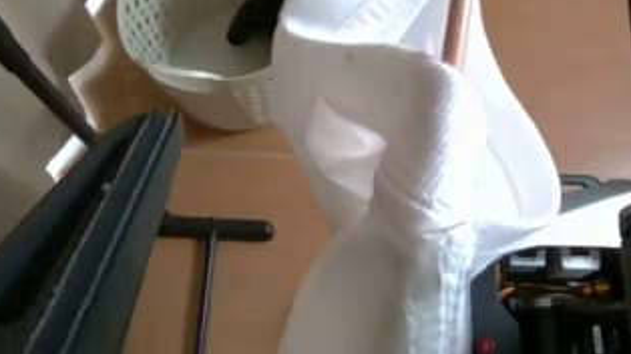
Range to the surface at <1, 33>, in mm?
637 millimetres
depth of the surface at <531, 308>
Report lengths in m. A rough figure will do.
1.06 metres
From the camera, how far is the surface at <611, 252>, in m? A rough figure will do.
1.08 metres
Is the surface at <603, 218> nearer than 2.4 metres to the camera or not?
Yes
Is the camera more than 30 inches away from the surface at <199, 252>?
Yes
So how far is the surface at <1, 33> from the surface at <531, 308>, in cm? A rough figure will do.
86 centimetres
